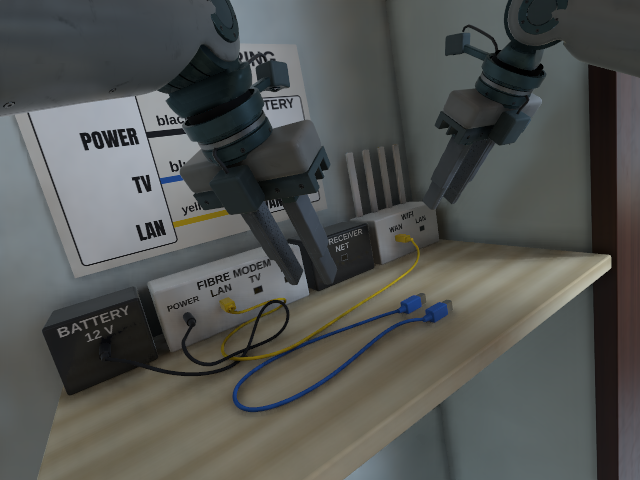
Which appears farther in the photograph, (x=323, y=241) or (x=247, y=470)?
(x=323, y=241)

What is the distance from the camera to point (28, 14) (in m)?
0.12

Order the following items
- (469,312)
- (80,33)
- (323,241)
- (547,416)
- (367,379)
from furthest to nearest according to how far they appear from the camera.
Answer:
(547,416), (469,312), (323,241), (367,379), (80,33)

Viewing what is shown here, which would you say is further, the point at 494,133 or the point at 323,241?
the point at 494,133

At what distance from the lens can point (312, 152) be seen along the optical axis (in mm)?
276

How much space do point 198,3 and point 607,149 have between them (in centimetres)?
52.9

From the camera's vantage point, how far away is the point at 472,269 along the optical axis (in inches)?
20.70

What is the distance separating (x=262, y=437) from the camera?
0.883 feet

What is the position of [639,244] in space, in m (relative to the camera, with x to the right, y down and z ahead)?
(0.502, 0.007, 0.523)

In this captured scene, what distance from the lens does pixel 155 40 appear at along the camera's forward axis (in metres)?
0.17

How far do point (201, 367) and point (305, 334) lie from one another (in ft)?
0.42

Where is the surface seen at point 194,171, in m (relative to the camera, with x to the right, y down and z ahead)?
(-0.113, -0.062, 0.301)

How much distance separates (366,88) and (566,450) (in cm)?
81.0

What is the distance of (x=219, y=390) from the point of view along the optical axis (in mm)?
343

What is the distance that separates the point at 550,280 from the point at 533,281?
0.064 feet

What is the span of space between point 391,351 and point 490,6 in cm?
56.3

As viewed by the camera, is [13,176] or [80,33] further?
[13,176]

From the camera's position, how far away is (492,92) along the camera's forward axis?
1.271 ft

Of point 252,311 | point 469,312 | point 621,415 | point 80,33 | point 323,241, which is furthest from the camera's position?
point 621,415

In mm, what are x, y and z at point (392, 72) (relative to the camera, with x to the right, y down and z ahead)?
(158, -364, 723)

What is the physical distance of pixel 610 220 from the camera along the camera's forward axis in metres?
0.47

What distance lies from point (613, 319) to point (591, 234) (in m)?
0.13

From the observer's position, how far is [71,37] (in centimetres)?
13.2
